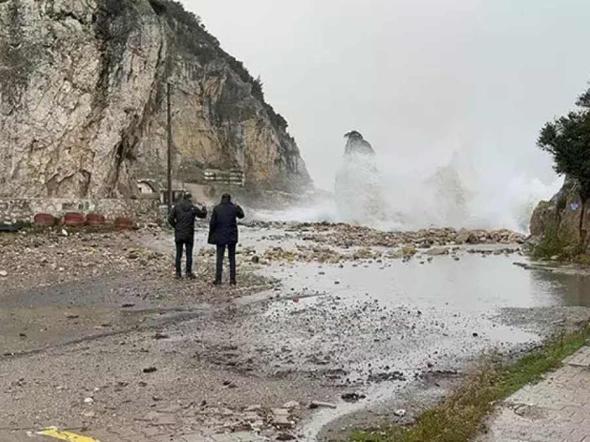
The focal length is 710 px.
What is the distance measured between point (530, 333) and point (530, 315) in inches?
66.9

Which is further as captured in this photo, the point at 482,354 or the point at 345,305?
the point at 345,305

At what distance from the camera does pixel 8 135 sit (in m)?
31.2

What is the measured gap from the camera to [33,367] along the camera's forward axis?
8101 mm

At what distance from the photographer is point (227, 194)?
16.4m

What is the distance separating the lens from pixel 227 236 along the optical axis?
15.6 metres

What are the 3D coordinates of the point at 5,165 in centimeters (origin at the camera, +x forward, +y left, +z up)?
(3098, 1230, 234)

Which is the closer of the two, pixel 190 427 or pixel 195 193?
pixel 190 427

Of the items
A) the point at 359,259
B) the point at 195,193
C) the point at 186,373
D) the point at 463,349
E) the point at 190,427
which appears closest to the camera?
the point at 190,427

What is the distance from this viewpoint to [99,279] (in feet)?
53.2

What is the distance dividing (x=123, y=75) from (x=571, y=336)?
30.5 meters

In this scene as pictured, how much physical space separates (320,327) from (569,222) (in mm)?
14464

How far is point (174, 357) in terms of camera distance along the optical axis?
8596 mm

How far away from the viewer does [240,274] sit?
1759 centimetres

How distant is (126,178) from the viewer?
3817cm

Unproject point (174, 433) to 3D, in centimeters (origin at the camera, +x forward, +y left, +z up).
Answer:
(582, 98, -172)

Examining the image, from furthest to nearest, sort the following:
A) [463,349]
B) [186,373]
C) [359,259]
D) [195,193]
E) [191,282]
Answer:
[195,193]
[359,259]
[191,282]
[463,349]
[186,373]

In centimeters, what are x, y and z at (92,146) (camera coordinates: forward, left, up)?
(3451, 963, 356)

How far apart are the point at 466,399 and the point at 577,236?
57.5 ft

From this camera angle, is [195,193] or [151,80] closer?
[151,80]

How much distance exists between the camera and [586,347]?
8.23 m

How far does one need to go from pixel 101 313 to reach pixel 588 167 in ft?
49.0

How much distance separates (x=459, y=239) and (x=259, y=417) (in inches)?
1153
